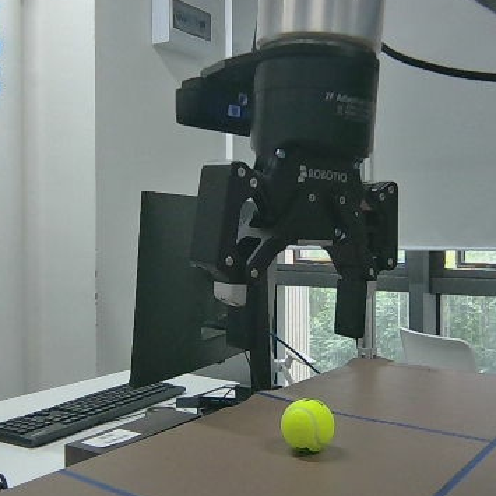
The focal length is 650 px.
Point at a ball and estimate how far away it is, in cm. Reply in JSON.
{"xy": [306, 424], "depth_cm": 81.8}
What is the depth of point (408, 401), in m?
1.071
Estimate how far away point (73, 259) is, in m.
2.412
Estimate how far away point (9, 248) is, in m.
2.464
